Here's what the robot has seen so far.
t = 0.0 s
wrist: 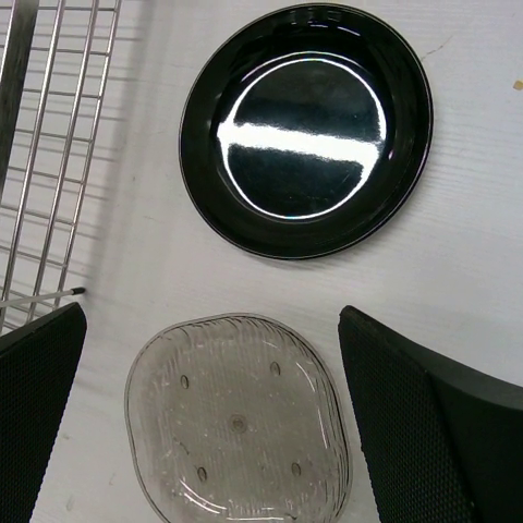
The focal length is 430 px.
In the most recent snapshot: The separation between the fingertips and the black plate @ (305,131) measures 15.5cm.
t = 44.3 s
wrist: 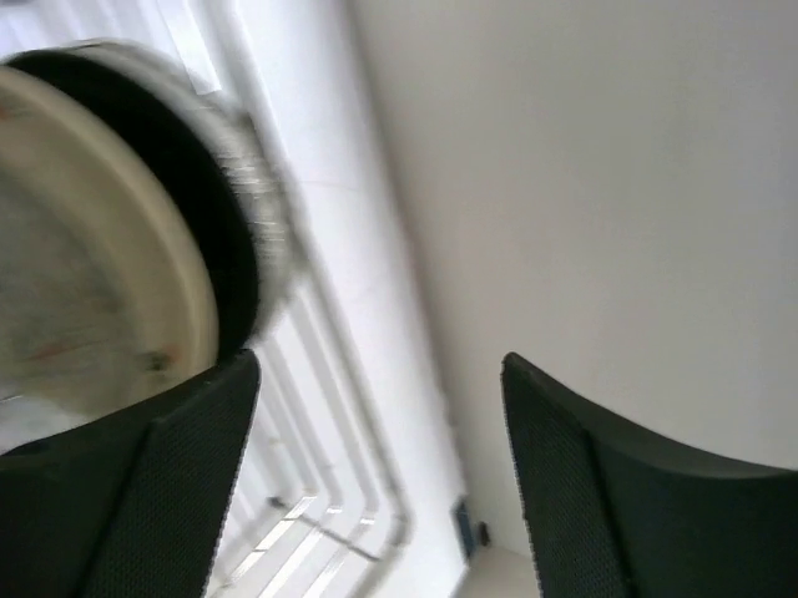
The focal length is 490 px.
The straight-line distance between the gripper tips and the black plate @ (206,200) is 9.0cm.
